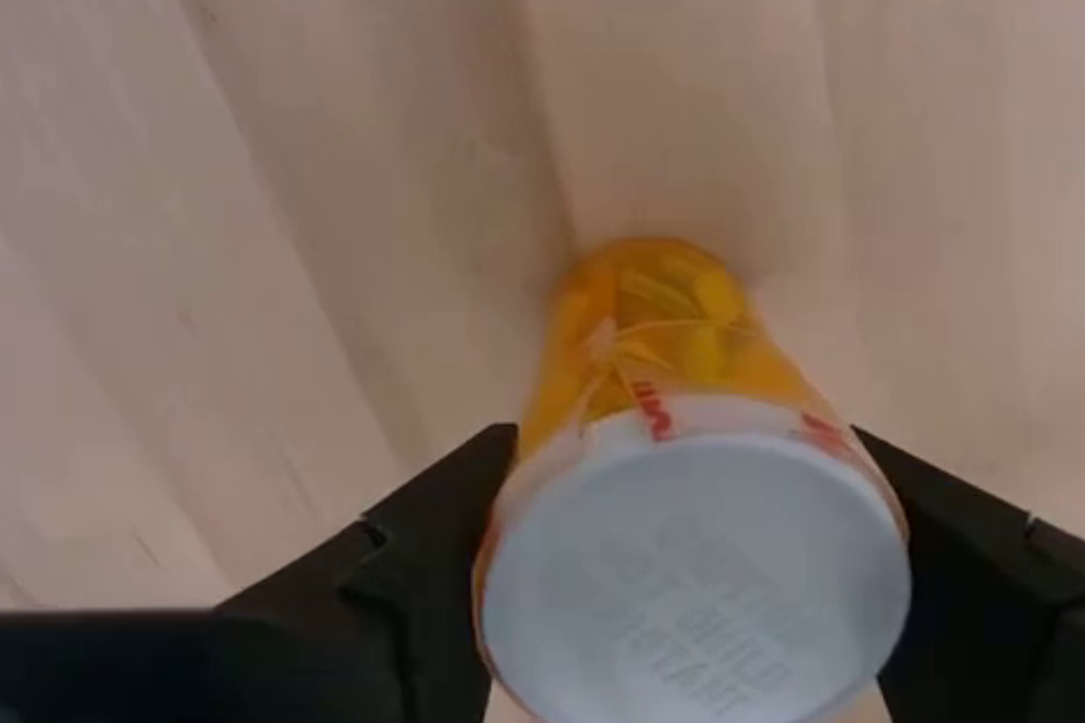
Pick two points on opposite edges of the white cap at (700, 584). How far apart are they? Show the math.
Actual size ≈ 4.1 cm
Endpoints: (482, 589), (908, 580)
Size in the image = √((908 - 482)² + (589 - 580)²) = 426 px
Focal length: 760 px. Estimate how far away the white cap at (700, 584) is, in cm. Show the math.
Distance from the camera = focal length × actual size / size in the image = 760 × 4.1 / 426 = 7.3 cm
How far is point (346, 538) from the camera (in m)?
0.070
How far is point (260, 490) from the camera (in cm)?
14.4
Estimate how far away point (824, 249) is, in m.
0.129
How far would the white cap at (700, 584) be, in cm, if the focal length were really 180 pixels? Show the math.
Distance from the camera = focal length × actual size / size in the image = 180 × 4.1 / 426 = 1.7 cm
